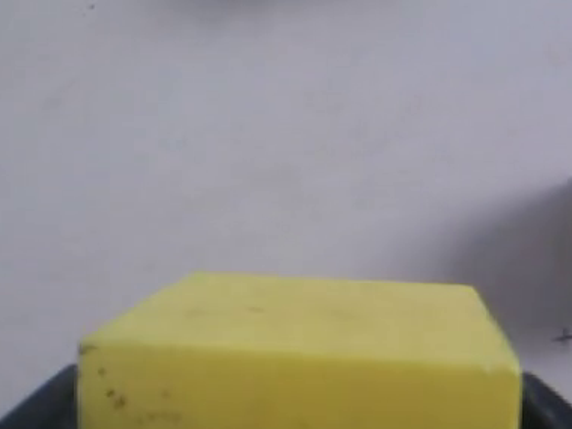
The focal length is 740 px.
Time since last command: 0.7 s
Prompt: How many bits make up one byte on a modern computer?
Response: Eight bits

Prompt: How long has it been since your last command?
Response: It has been 0.7 seconds since my last command.

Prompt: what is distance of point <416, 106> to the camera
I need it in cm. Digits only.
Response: 29.1

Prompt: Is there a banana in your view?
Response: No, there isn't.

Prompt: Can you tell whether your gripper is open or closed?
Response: No, my gripper's fingers can't be made out clearly enough to tell.

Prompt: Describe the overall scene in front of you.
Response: A yellow block-shaped object with a few dark marks fills the lower part of the view, close to the camera. Behind it is a plain pale grey surface with small specks. There is a soft shadow on the right and dark shapes at the bottom corners.

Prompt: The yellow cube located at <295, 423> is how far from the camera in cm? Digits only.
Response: 8.9

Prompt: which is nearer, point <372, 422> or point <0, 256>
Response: point <372, 422>

